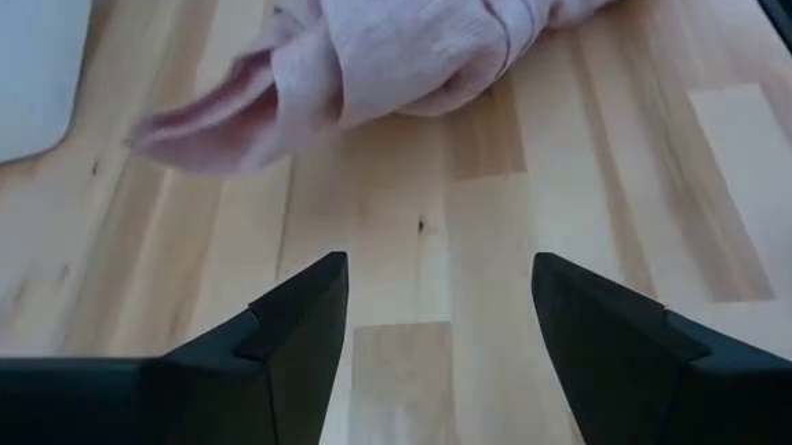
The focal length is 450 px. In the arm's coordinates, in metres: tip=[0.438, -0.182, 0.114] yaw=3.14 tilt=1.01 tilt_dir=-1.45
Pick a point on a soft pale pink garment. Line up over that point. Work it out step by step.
Soft pale pink garment: at (402, 25)
Where the gripper would land: (469, 389)
Gap right in the image: about -0.008 m
Gap up in the image: about 0.113 m
Image right, in the arm's axes = (cos(yaw), sin(yaw)) = (cos(3.14), sin(3.14)) = (-1.000, 0.002)
Image up, in the arm's axes = (-sin(yaw), cos(yaw)) = (-0.002, -1.000)
Move = gap right * image right + gap up * image up = -0.008 * (-1.000, 0.002) + 0.113 * (-0.002, -1.000) = (0.008, -0.113) m
Target = tip + move = (0.438, -0.182) + (0.008, -0.113) = (0.446, -0.295) m
Distance to move = sqrt(0.008^2 + (-0.113)^2) = 0.113 m
Lined up to begin with (within 0.02 m)? 0.113 >= 0.02, so no
